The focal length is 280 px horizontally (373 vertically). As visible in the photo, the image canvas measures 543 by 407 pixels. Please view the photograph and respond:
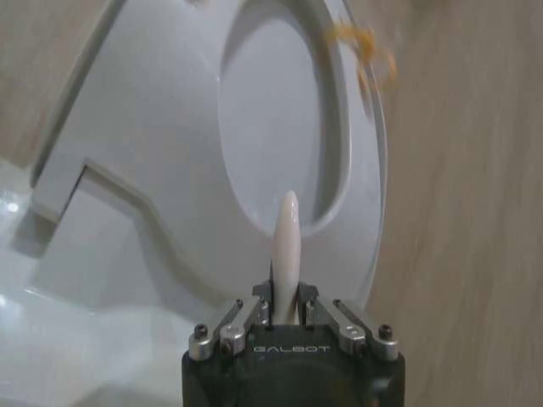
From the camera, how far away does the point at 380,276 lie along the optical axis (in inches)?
28.00

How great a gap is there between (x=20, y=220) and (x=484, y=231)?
733mm

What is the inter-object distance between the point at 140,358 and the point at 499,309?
596mm

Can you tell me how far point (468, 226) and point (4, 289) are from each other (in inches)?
29.21

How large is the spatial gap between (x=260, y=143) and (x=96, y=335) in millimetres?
249

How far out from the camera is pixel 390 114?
0.90m

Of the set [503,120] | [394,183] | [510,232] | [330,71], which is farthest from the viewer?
[394,183]

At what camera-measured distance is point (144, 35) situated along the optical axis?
0.24 metres

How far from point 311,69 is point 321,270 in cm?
25.1

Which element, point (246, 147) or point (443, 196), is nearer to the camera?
point (246, 147)

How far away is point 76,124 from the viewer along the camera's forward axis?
0.732 feet

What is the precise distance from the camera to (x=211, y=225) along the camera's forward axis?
277 millimetres

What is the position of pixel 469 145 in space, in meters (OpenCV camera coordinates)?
(0.475, -0.114, 0.662)

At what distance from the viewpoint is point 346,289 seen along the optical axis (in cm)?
38.0

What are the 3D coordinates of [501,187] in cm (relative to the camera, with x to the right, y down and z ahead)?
(48.0, -3.2, 57.6)

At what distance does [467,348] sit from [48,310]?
0.64 meters

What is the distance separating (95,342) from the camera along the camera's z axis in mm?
236

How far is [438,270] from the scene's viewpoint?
609 mm

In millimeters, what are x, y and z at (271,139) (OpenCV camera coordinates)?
(-5, -73, 392)

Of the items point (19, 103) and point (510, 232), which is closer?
point (19, 103)

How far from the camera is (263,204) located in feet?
1.22

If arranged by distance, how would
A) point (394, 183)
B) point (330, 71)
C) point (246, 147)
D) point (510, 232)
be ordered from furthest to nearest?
point (394, 183), point (510, 232), point (330, 71), point (246, 147)

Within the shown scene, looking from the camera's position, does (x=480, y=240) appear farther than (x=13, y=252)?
Yes
